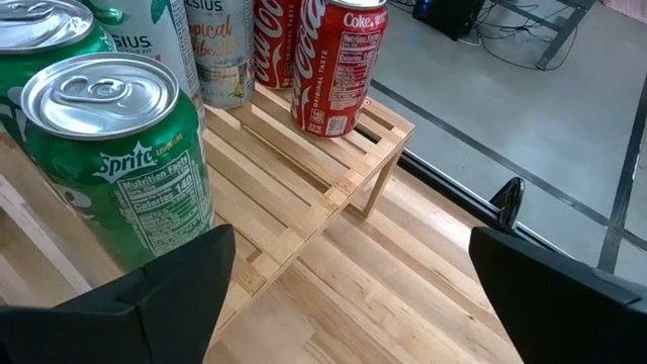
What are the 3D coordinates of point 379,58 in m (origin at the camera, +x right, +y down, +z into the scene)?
(0.356, -0.882, 2.326)

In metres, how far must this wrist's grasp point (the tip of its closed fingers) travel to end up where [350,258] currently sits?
0.325

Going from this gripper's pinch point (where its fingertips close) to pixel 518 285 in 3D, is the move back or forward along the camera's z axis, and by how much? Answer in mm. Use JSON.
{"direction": "back", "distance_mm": 26}

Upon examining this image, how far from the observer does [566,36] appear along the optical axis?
2468 millimetres

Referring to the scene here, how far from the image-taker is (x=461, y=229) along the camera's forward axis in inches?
18.82

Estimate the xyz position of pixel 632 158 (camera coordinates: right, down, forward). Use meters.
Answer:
(1.963, -0.153, 2.101)

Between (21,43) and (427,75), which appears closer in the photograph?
(21,43)

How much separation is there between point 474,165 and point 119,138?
1925mm

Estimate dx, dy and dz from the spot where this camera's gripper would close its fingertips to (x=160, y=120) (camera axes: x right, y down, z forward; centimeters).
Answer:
(-7.7, -4.2, 1.8)

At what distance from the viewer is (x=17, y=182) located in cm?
23.4

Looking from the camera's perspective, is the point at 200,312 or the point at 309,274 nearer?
the point at 200,312

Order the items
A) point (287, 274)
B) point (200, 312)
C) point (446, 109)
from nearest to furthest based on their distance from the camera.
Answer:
point (200, 312) < point (287, 274) < point (446, 109)

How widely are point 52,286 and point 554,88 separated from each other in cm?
303.5

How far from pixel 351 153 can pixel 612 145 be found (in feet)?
8.616

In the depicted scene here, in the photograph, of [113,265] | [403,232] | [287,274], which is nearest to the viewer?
[113,265]

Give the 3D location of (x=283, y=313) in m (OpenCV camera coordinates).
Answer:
(-0.052, 0.150, 0.370)

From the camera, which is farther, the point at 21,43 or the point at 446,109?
the point at 446,109

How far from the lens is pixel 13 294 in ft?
1.114

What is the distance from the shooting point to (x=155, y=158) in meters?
0.130

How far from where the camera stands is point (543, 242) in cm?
46.8

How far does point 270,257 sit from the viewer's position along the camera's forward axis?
23.0cm

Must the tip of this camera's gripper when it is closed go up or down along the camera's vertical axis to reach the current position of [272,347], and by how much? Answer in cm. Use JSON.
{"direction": "down", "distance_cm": 15.8}

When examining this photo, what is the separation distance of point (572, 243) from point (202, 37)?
1936 millimetres

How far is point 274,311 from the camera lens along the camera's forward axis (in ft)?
1.210

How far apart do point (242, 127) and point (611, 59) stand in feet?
12.626

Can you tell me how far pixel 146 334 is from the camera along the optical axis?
0.062 metres

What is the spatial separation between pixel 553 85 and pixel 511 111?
64.0 cm
